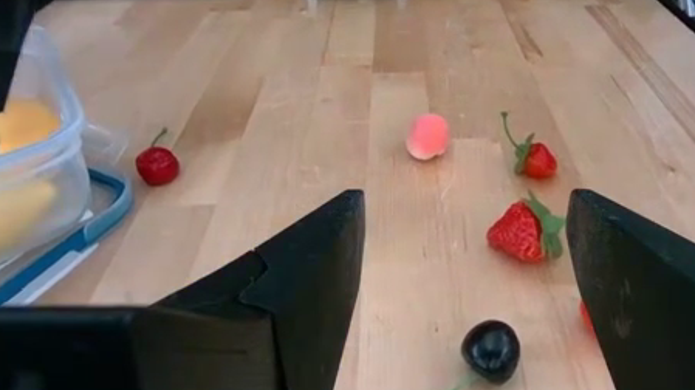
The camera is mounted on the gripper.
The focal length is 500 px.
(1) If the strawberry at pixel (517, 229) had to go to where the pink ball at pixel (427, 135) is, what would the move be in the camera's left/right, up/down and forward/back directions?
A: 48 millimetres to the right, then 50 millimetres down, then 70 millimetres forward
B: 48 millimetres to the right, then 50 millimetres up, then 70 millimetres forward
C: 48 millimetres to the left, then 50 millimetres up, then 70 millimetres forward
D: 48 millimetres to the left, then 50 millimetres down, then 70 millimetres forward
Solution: C
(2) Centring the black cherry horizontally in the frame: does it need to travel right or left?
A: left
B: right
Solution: A
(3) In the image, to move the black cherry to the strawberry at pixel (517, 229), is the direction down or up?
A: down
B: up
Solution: B
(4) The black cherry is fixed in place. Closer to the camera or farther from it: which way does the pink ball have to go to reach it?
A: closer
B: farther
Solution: A
